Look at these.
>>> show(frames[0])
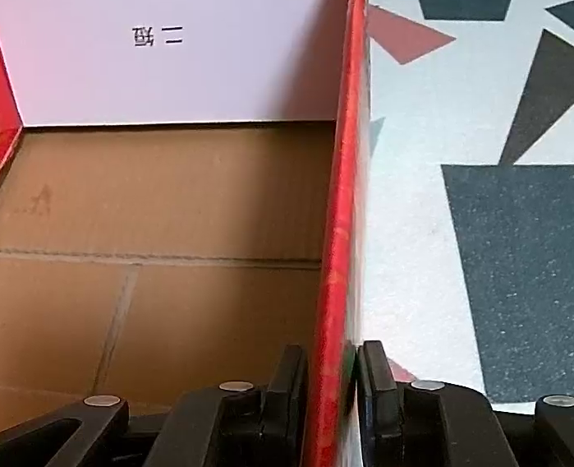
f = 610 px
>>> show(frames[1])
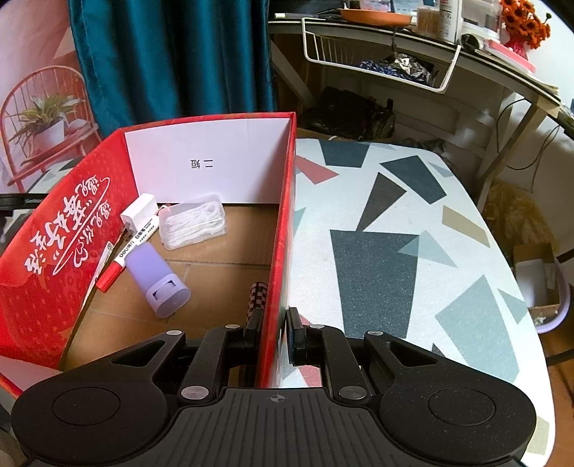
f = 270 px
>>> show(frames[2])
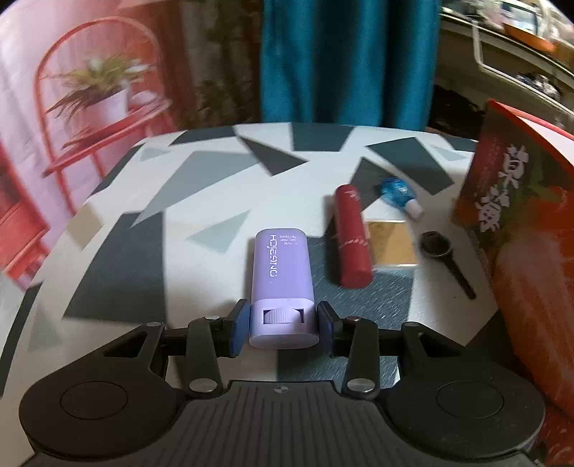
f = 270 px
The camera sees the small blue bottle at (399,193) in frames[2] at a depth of 24.4 cm.
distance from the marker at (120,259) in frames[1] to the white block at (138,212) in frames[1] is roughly 6.1 cm
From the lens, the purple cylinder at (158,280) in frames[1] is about 24.3 cm away.
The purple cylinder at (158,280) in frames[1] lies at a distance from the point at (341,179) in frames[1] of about 30.1 cm.
